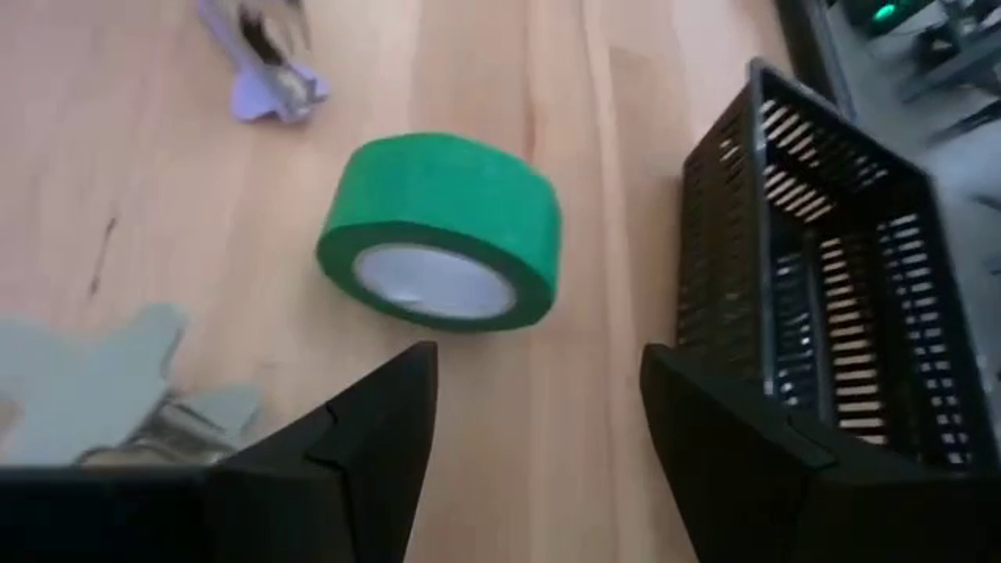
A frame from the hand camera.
[request] Suppose someone pokes the lavender claw-shaped stapler remover so it slides left in the picture; does it go toward the centre or away from the centre of the frame?
[reply] Away from the centre.
[request] To widen the gap between the lavender claw-shaped stapler remover and the green tape roll by nudging only the green tape roll, which side of the green tape roll do you touch, left or right, in the camera's view?
[reply] Left.
[request] If the items were listed from top to bottom as they appear in the image, would the green tape roll come before the lavender claw-shaped stapler remover?
[reply] No.
